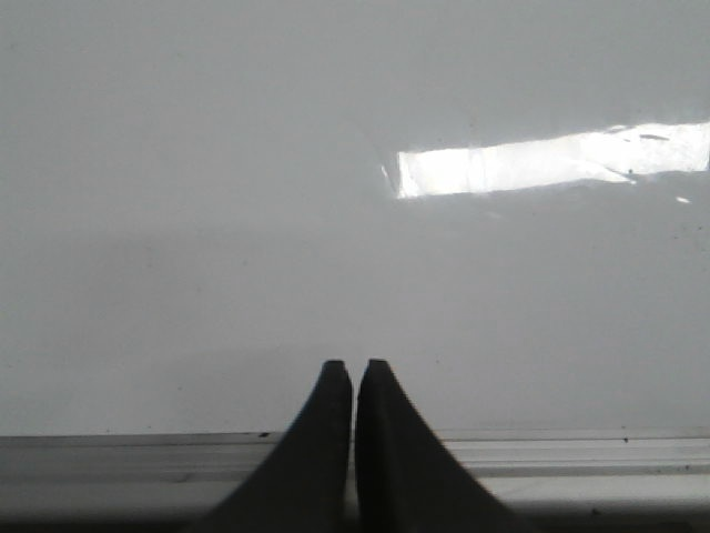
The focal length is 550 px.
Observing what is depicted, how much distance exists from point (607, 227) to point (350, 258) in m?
0.073

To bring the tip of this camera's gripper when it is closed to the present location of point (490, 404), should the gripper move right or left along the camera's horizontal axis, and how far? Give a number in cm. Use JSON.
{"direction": "right", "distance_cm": 3.5}

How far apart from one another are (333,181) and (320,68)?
0.034 m

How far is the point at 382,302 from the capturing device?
0.502 feet

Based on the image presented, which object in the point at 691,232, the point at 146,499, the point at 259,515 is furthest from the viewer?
the point at 691,232

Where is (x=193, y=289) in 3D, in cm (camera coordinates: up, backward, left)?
(-1.3, -15.6, 4.6)

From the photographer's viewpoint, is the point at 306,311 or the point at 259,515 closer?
the point at 259,515

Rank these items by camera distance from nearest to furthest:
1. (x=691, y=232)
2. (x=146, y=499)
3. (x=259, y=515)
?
(x=259, y=515) < (x=146, y=499) < (x=691, y=232)

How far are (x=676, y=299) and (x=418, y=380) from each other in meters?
0.072

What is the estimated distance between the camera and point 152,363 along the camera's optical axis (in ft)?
0.492

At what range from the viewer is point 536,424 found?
0.454 ft

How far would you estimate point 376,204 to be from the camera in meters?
0.159

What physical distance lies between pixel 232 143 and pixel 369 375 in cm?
9.0

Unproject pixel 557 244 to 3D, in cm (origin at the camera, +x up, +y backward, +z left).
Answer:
(0.0, -15.3, -5.6)

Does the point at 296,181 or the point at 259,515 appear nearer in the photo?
the point at 259,515

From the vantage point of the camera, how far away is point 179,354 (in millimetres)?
151

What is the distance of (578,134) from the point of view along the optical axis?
0.522 ft

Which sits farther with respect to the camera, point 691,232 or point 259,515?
point 691,232

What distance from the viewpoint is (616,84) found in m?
0.159

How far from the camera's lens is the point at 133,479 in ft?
0.432

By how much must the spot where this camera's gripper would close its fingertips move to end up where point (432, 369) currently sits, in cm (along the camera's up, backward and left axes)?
(0.0, -2.7, -2.1)

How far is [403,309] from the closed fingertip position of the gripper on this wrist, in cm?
4.1

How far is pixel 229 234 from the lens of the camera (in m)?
0.159

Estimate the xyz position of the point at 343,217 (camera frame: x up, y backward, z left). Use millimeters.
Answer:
(8, -159, 4)

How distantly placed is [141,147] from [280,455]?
117 millimetres

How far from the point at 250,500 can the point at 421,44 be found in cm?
13.5

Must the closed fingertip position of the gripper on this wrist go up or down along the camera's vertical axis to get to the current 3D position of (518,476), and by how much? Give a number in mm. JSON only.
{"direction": "down", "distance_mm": 22}
